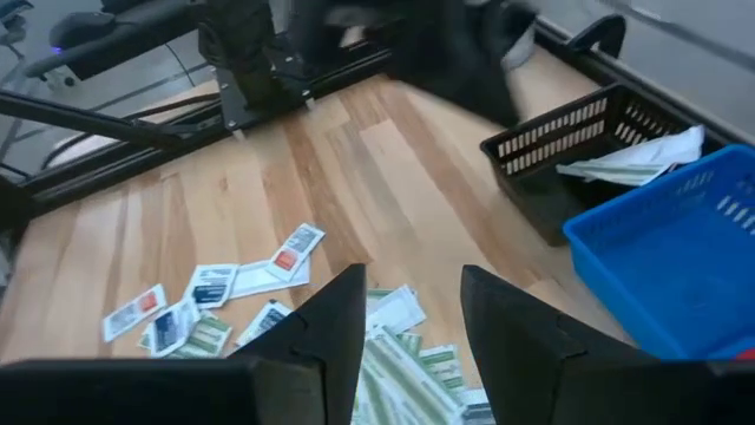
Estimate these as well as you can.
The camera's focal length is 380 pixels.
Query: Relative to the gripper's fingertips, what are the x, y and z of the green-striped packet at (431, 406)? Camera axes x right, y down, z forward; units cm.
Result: 2.7, 11.9, 16.1
